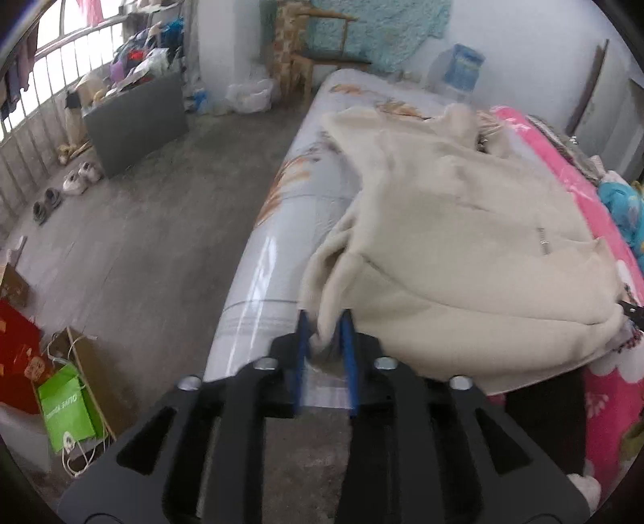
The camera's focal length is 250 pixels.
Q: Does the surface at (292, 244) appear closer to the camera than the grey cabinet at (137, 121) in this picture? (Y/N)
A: Y
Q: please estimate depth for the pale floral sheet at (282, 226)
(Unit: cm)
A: The pale floral sheet at (282, 226) is at a depth of 20.5 centimeters.
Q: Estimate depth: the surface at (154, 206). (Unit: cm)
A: The z-distance from the camera to the surface at (154, 206) is 81.3 centimeters.
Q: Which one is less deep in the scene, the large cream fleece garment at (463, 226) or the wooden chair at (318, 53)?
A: Weighing the large cream fleece garment at (463, 226) against the wooden chair at (318, 53) for camera distance, the nearer is the large cream fleece garment.
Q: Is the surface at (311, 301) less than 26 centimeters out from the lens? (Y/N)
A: Y
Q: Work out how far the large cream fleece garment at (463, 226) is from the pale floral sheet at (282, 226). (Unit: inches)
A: The large cream fleece garment at (463, 226) and the pale floral sheet at (282, 226) sit about 5.7 inches from each other.
